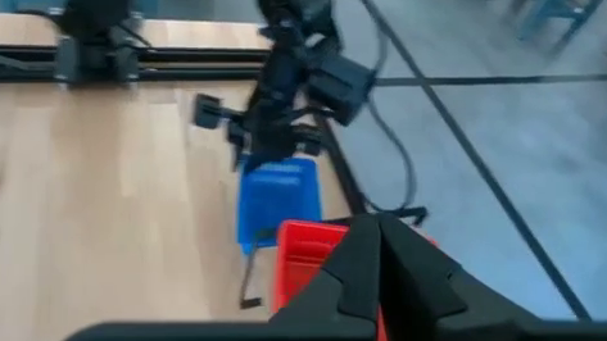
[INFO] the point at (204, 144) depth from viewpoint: 704 millimetres
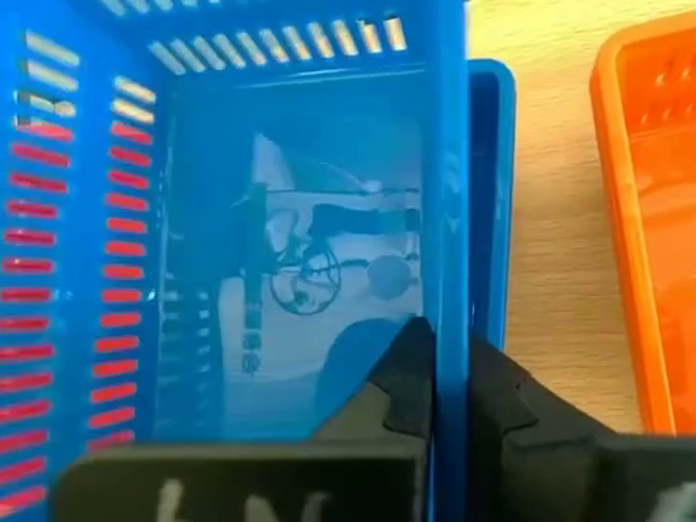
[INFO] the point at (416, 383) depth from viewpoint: 70 millimetres
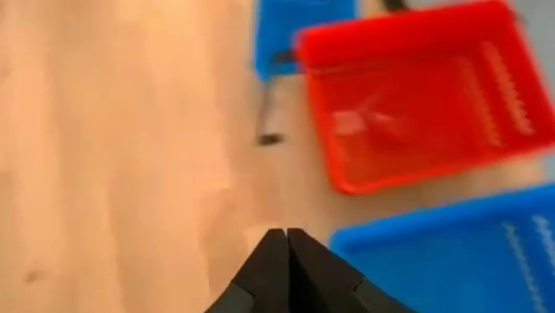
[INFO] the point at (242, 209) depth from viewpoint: 439 millimetres
